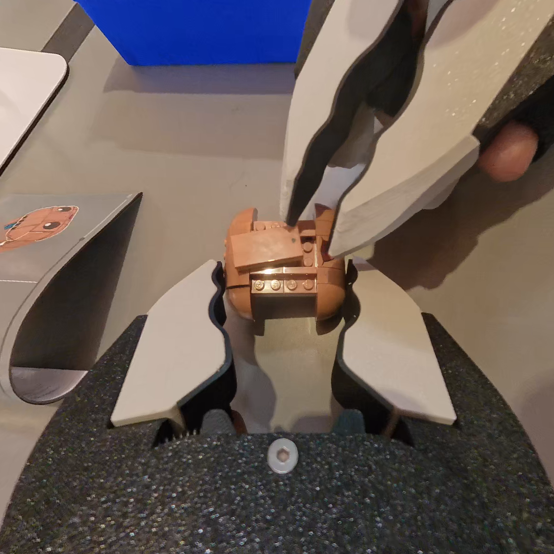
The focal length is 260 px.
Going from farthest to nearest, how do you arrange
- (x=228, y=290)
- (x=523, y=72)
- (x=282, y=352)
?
1. (x=282, y=352)
2. (x=228, y=290)
3. (x=523, y=72)

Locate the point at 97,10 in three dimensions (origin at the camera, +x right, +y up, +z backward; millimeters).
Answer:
(-136, 202, -204)

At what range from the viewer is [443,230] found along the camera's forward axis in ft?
0.50

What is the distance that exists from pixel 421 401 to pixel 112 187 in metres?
0.24

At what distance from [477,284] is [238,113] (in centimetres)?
20.8

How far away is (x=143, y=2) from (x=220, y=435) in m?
0.28

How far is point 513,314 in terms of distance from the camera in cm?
13.3

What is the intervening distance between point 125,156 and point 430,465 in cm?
26.6

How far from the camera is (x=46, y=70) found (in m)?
0.27

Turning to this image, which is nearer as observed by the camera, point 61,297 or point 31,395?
point 31,395

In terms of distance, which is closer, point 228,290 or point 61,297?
point 228,290

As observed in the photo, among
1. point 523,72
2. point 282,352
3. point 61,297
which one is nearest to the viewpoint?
point 523,72

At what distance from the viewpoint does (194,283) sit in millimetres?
106

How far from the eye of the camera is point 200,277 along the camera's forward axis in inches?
4.33

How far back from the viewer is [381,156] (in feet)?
0.27

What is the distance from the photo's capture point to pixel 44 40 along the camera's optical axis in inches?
11.47

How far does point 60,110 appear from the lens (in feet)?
0.83

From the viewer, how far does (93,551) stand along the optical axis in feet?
0.13

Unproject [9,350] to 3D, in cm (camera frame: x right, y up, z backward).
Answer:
(-12.4, -3.4, -12.5)

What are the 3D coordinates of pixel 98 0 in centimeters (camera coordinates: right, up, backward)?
(-12.9, 20.1, -19.6)

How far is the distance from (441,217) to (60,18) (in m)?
0.44

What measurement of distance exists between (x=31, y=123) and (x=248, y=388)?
1.019 feet
